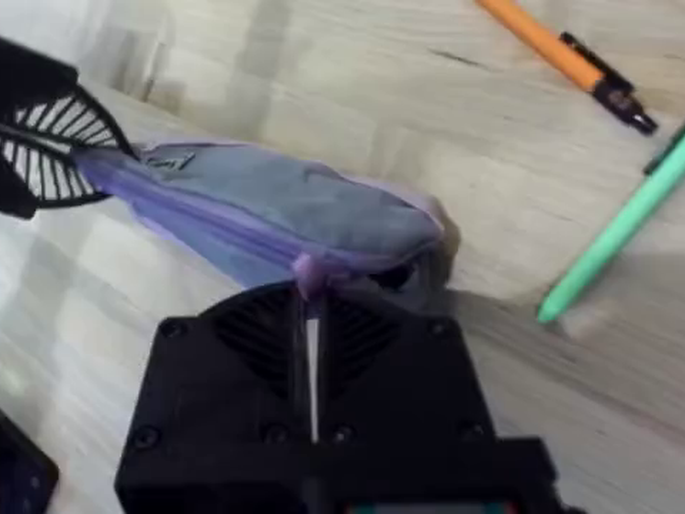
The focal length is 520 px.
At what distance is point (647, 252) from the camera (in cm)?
25.4

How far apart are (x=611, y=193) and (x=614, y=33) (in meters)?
0.079

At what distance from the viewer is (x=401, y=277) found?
0.253 metres

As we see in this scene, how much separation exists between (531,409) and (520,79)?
0.169 meters

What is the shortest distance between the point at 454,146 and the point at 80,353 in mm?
313

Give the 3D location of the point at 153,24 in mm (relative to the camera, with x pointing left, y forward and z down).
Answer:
(142, 380, -174)

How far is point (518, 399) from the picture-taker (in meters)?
0.272

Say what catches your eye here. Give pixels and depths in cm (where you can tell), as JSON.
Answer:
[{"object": "green pen", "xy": [641, 214], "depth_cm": 24.9}, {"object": "orange pen", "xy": [557, 57], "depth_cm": 26.6}, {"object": "bag", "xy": [269, 214]}]

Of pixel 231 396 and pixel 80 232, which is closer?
pixel 231 396

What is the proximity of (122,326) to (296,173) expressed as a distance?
200 millimetres

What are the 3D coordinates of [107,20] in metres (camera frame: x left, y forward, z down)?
(0.186, 0.399, -0.188)

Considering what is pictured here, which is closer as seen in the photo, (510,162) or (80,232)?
(510,162)

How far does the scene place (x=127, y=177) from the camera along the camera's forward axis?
24.9 cm

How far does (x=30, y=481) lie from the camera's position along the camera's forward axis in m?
0.391

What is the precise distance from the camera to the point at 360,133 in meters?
0.312

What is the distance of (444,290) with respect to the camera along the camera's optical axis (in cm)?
28.9

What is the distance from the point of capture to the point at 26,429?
1.349ft

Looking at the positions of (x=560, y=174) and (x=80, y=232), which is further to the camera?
(x=80, y=232)
